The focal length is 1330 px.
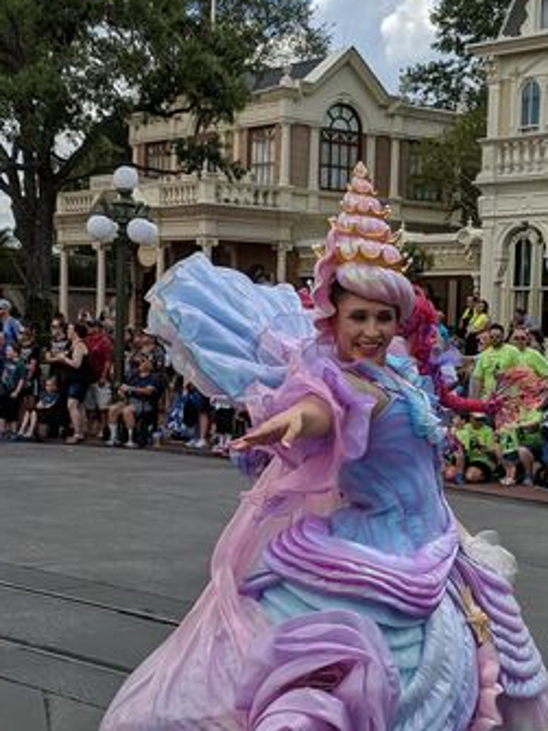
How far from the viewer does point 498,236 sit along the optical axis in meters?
29.7

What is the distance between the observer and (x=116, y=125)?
36.3 metres

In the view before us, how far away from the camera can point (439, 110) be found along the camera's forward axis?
47.1 m

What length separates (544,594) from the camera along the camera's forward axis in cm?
794

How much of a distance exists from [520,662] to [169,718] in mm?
951

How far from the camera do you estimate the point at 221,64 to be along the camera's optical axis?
31627 mm

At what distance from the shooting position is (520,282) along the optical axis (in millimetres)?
29882

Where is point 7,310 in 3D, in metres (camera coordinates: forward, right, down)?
(19.70, -3.87, -0.78)

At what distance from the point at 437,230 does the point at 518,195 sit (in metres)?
17.7

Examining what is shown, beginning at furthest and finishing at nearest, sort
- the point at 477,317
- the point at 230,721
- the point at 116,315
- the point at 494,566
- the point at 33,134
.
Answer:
the point at 33,134
the point at 116,315
the point at 477,317
the point at 494,566
the point at 230,721

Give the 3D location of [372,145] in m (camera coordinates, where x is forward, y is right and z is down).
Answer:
(45.50, 3.36, -7.45)

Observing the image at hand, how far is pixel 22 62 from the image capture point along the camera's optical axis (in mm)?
31396

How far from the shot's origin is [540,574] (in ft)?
28.3

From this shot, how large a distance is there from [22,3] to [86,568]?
77.6 ft

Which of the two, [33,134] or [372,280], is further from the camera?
[33,134]

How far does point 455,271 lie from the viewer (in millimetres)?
36850

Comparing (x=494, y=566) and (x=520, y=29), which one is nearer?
(x=494, y=566)

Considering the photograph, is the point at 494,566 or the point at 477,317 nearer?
the point at 494,566

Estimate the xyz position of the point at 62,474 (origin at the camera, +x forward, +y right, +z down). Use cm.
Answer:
(1381, -218, 114)

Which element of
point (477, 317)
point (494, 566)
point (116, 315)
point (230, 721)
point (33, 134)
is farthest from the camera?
point (33, 134)

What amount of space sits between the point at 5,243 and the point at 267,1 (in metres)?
14.8

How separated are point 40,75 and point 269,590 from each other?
2740 centimetres

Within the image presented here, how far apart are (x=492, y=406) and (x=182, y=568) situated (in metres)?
4.50
